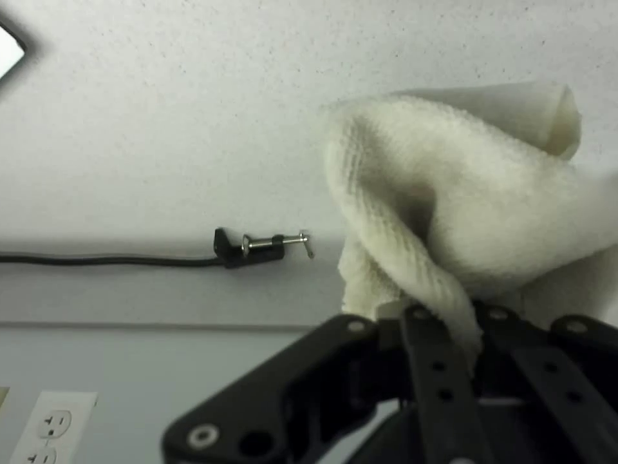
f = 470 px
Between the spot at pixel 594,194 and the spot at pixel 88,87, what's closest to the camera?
the spot at pixel 594,194
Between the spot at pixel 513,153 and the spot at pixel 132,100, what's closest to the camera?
the spot at pixel 513,153
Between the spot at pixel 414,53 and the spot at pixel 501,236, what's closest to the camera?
the spot at pixel 501,236
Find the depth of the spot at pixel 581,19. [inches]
14in
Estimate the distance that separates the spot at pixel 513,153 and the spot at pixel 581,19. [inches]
13in
